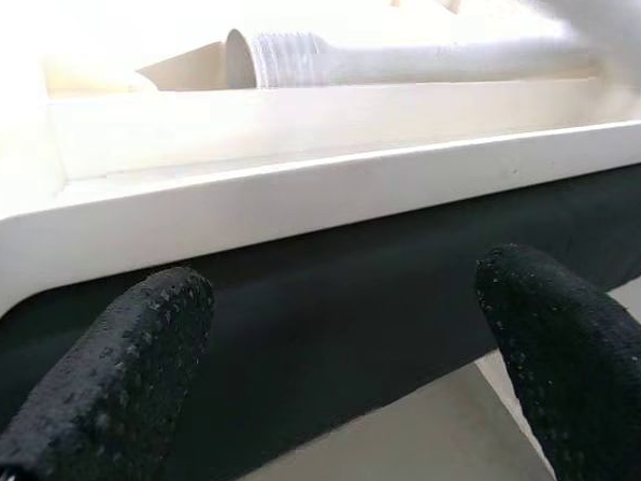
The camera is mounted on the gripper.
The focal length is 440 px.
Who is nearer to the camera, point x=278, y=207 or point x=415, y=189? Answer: point x=278, y=207
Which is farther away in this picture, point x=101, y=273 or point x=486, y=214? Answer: point x=486, y=214
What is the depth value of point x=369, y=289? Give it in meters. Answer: around 0.176 m
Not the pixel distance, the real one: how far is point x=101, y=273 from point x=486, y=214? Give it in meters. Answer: around 0.156 m
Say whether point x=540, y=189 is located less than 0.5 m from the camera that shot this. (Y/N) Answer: Y
